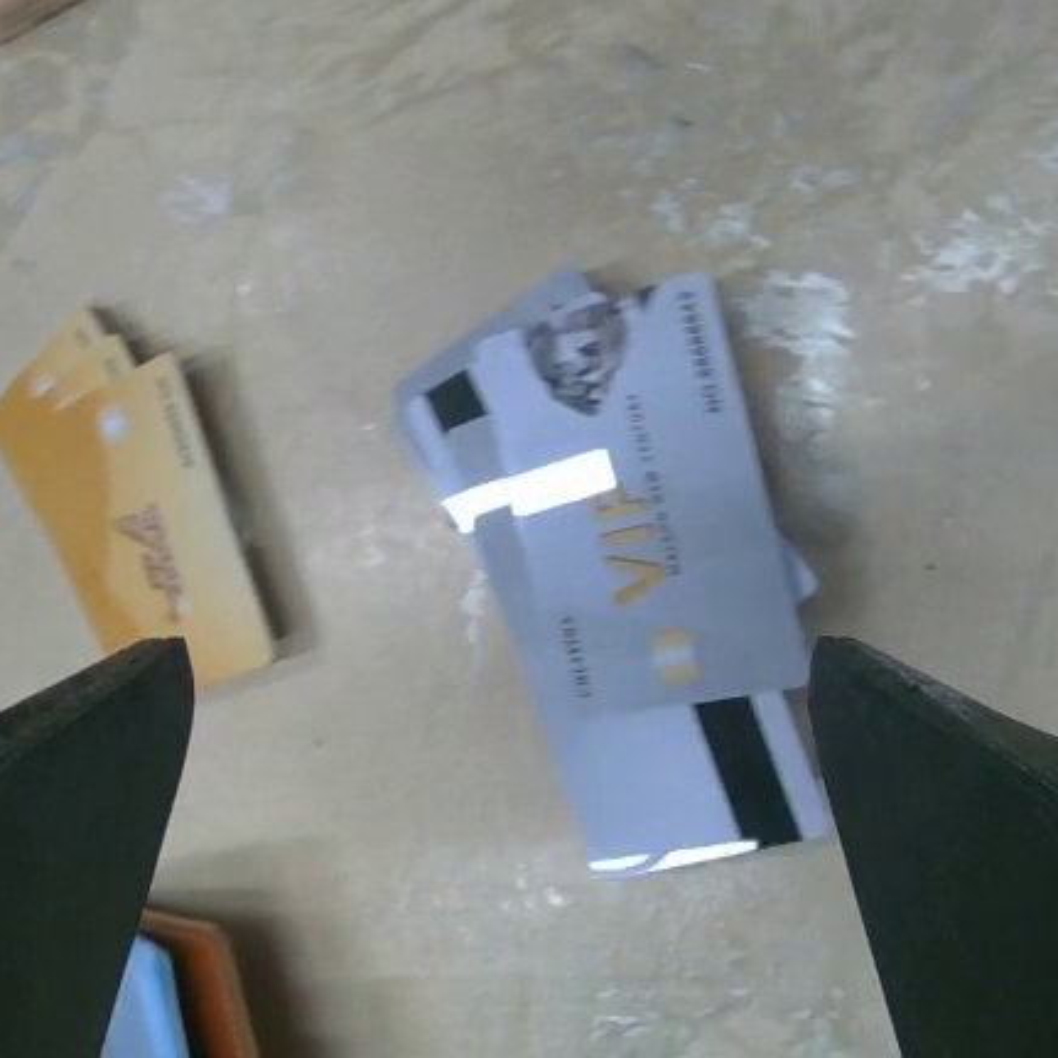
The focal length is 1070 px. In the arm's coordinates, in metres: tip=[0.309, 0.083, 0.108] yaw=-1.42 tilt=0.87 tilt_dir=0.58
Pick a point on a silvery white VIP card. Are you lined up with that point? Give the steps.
Silvery white VIP card: at (659, 573)
Going straight down, the gripper lands at: (671, 592)
Gap right in the picture ≈ -0.003 m
Gap up in the picture ≈ 0.003 m
Picture right, in the arm's axes = (cos(yaw), sin(yaw)) = (cos(-1.42), sin(-1.42)) = (0.150, -0.989)
Picture up, in the arm's axes = (-sin(yaw), cos(yaw)) = (0.989, 0.150)
Move = gap right × picture right + gap up × picture up = -0.003 × (0.150, -0.989) + 0.003 × (0.989, 0.150) = (0.003, 0.003) m
Goal = tip + move = (0.309, 0.083) + (0.003, 0.003) = (0.312, 0.086) m
Length of the move = √(0.003² + 0.003²) = 0.004 m
Lined up (within 0.02 m)? 0.004 < 0.02, so yes
